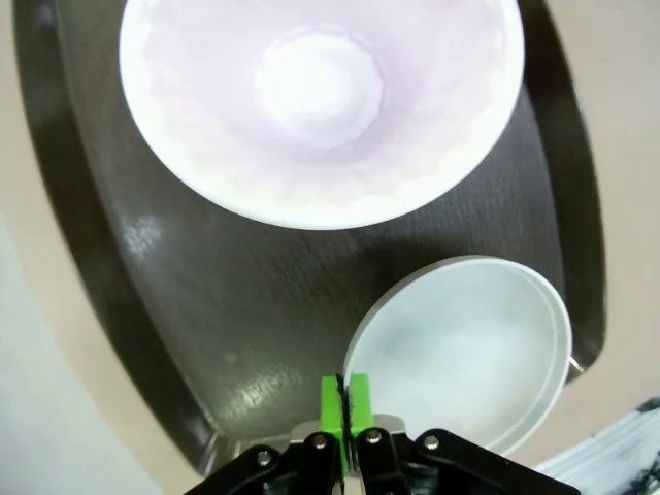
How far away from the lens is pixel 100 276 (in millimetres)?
201

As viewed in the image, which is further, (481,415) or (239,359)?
(239,359)

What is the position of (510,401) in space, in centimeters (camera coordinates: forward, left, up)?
(17.0, -9.9, -7.7)

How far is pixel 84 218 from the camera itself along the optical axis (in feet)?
0.63

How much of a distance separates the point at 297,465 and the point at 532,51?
9.39 inches

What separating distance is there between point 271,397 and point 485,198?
17.9 cm

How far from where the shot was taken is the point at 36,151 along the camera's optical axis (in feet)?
0.58

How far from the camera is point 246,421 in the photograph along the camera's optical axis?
23.4 cm

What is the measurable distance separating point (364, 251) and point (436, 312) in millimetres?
62

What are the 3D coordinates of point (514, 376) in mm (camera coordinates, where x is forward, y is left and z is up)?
(168, -99, -62)

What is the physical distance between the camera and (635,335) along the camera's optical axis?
225 millimetres

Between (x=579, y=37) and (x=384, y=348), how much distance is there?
9.09 inches

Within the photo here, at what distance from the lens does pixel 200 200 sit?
0.637 ft

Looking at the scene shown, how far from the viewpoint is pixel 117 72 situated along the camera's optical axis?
175 millimetres

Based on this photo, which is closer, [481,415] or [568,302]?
[481,415]

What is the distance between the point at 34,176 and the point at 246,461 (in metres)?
0.22

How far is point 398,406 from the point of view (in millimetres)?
170

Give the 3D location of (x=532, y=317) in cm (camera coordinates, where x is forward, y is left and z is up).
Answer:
(15.7, -10.0, -2.9)

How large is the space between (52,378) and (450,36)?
0.33 metres

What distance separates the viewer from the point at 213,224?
0.20 m

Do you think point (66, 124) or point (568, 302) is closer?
point (66, 124)
